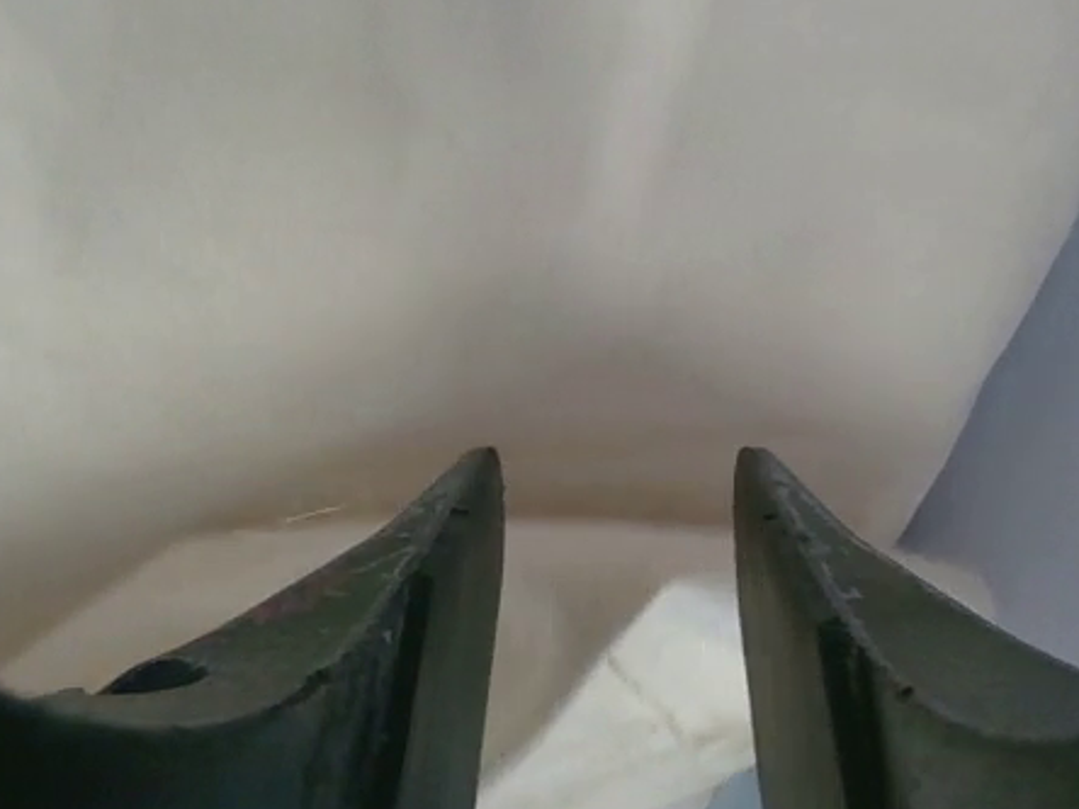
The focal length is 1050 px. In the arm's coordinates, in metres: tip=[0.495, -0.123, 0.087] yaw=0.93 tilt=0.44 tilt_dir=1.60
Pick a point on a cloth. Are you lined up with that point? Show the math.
Cloth: pixel (103, 88)
Where the gripper would land: (508, 247)
Offset right in the picture: about -0.059 m
Offset up in the picture: about 0.039 m
Picture right, in the arm's axes = (cos(yaw), sin(yaw)) = (cos(0.93), sin(0.93)) = (0.598, 0.802)
Picture up, in the arm's axes = (-sin(yaw), cos(yaw)) = (-0.802, 0.598)
Move = offset right * picture right + offset up * picture up = -0.059 * (0.598, 0.802) + 0.039 * (-0.802, 0.598) = (-0.067, -0.024) m
New position = tip + move = (0.495, -0.123) + (-0.067, -0.024) = (0.428, -0.147) m
Length of the move = sqrt((-0.067)^2 + (-0.024)^2) = 0.071 m
Lined up (within 0.02 m)? 0.071 >= 0.02, so no
